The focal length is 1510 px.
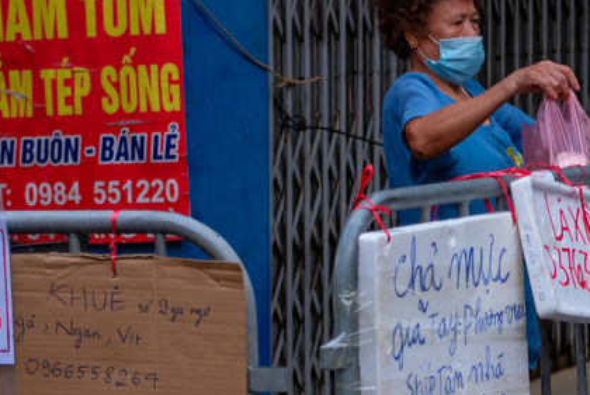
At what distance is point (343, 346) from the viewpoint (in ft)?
9.66

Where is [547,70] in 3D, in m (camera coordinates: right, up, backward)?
(0.59, 0.30, -3.51)

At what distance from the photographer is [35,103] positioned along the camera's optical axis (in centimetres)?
484

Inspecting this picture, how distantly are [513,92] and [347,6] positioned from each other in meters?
2.17

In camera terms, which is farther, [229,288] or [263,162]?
[263,162]

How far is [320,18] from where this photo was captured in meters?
5.50

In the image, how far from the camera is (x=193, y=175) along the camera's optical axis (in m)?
4.84

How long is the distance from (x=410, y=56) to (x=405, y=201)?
981 mm

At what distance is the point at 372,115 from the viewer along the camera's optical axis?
5801 mm

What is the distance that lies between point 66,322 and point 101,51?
1.68m

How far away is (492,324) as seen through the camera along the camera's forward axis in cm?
321

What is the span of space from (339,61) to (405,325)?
269cm

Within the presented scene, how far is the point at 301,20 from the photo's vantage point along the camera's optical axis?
5.39 metres

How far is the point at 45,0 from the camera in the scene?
15.7ft

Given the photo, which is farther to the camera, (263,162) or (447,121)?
(263,162)

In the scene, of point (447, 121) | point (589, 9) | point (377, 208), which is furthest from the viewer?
point (589, 9)

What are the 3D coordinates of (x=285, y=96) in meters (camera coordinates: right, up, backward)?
(-0.03, 0.36, -5.35)

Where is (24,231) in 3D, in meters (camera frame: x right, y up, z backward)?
(-0.57, -0.07, -3.25)

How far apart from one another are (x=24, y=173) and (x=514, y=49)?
8.21 ft

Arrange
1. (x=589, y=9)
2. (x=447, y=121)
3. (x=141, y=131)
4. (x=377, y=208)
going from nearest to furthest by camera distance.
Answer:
(x=377, y=208)
(x=447, y=121)
(x=141, y=131)
(x=589, y=9)

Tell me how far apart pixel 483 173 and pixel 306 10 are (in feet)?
6.37

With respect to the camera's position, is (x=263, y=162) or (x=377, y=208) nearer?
(x=377, y=208)

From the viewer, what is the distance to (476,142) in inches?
150
